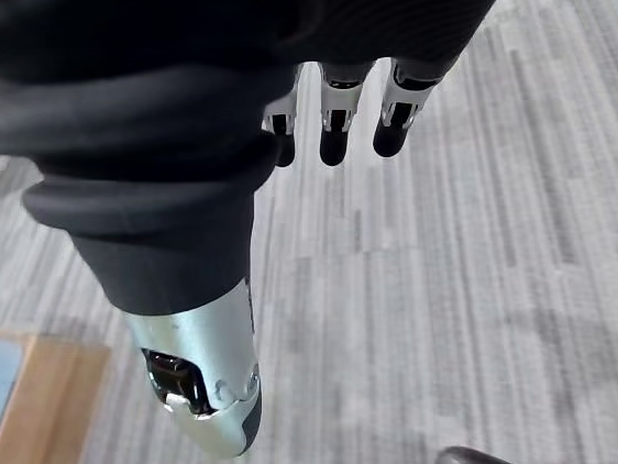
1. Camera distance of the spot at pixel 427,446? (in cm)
50.9 centimetres, roughly.
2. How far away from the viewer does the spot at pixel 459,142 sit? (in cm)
69.3 centimetres, roughly.
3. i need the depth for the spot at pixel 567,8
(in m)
I'd estimate 0.708 metres.
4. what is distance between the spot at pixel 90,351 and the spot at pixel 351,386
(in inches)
Estimated: 26.7 inches.
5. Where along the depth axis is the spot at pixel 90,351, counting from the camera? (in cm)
Roughly 82.3 centimetres.
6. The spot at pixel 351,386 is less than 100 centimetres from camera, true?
Yes
